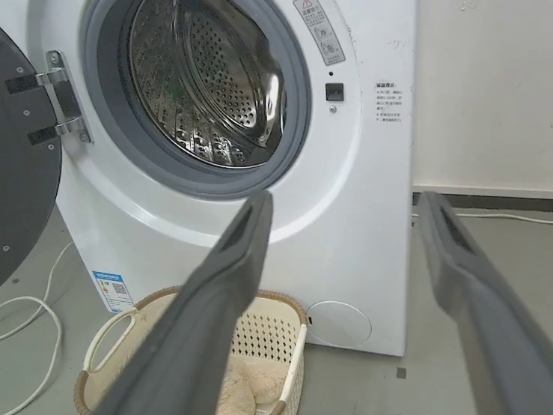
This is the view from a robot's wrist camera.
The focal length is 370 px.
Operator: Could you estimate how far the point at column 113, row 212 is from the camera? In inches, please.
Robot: 26.3 in
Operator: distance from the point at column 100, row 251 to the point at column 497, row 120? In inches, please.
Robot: 36.5 in
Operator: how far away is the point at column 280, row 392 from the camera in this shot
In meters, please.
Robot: 0.603 m
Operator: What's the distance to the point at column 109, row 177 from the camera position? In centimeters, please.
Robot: 65.3 cm
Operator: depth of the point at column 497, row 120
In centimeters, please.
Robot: 84.1 cm
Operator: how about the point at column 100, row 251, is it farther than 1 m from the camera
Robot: no
